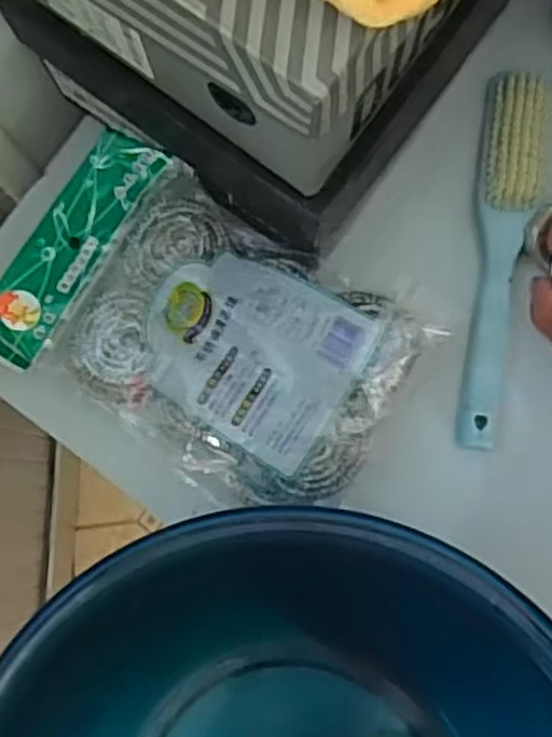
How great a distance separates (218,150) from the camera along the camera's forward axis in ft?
1.377

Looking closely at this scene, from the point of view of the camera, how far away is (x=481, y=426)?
19.48 inches

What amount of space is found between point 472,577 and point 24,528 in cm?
64.5

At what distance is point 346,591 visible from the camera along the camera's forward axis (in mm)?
443

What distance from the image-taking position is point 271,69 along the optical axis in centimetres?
29.1

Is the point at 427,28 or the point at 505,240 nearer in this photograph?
the point at 427,28

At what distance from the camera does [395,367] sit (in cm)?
45.8

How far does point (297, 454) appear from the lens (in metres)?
0.452

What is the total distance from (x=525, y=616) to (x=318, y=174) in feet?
0.756

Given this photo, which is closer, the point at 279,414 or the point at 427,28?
the point at 427,28

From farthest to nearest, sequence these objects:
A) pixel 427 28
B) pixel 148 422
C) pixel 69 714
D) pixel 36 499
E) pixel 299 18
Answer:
pixel 36 499
pixel 148 422
pixel 69 714
pixel 427 28
pixel 299 18

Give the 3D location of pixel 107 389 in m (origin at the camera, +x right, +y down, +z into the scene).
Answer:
(-0.099, 0.012, 0.478)

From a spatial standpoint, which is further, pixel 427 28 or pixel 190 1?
pixel 427 28

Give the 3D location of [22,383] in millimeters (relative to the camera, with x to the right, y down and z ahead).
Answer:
(-158, 9, 506)

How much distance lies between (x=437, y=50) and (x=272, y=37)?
0.496 ft

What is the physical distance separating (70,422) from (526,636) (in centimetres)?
29.1

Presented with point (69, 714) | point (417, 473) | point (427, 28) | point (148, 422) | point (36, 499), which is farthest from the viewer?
point (36, 499)

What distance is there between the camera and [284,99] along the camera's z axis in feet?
0.981

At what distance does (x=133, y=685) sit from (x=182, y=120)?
0.311 m

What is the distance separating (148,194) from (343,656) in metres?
0.291

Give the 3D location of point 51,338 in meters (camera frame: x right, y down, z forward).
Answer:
(-0.131, -0.018, 0.477)

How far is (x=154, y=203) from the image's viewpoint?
472 millimetres

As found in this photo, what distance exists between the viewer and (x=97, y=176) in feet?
1.502
